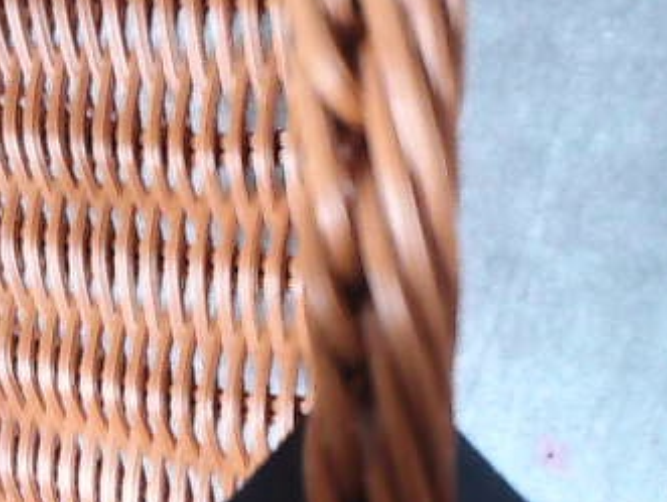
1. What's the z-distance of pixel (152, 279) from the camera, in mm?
Its depth is about 187 mm.
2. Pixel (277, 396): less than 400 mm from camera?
yes
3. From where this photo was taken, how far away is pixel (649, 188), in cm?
Around 27.1 cm.
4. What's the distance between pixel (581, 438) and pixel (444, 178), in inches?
roughly 9.0 in
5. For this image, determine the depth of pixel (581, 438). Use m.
I'd say 0.285 m.
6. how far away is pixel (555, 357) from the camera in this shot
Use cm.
It's 28.7 cm away.
